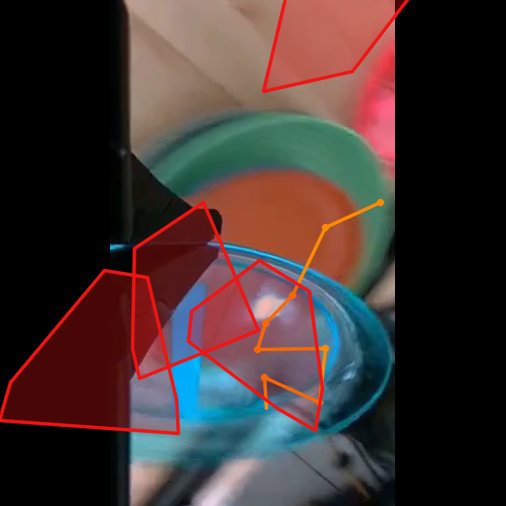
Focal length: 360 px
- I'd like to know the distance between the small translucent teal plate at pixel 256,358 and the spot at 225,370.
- 15 millimeters
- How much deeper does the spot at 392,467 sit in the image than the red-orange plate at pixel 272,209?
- 128 millimeters
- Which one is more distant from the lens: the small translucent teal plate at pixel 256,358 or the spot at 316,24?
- The spot at 316,24
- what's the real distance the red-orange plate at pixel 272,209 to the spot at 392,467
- 308 millimeters
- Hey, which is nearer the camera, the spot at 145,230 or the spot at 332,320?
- The spot at 145,230
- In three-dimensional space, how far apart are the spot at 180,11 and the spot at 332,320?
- 199 millimeters
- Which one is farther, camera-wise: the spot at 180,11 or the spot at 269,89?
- The spot at 269,89
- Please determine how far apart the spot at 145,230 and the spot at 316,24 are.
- 251 millimeters
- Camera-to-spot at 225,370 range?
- 172 millimeters
